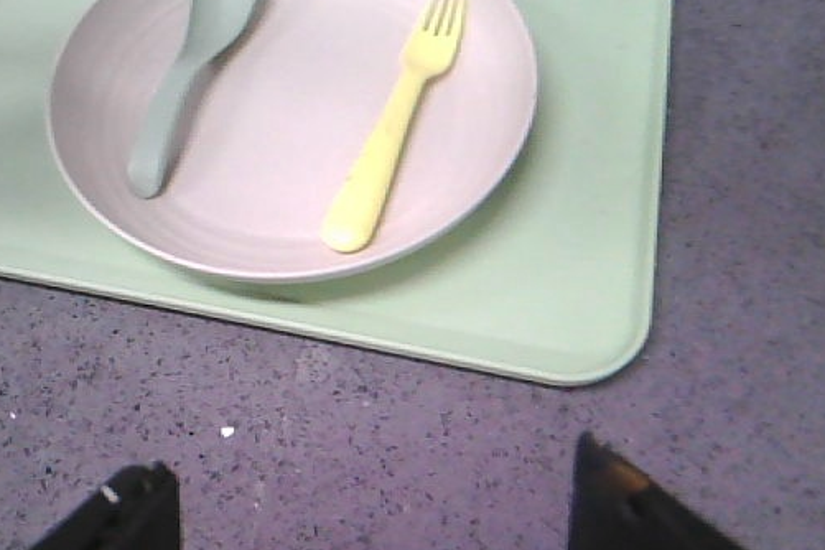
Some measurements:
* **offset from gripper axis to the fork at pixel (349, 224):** left: 0.7 cm, down: 2.3 cm
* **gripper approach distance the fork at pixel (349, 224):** 24.3 cm
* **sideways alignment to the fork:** left: 0.7 cm
